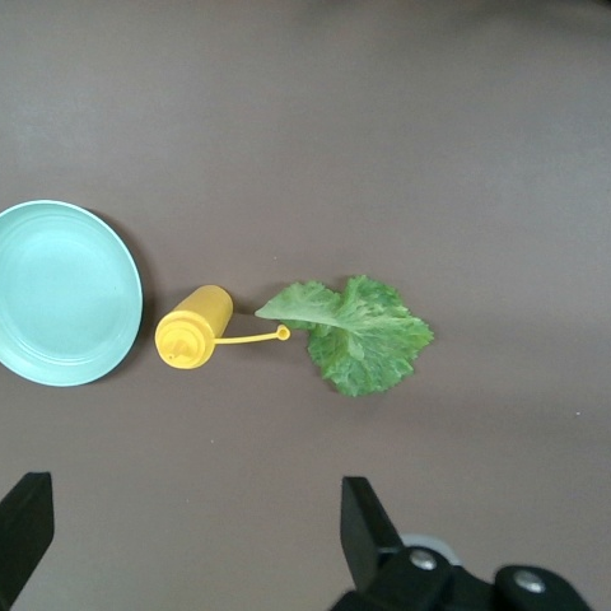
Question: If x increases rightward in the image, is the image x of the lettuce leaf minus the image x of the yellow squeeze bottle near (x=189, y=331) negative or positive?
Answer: Positive

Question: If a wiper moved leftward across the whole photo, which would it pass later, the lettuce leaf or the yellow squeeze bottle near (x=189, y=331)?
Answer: The yellow squeeze bottle

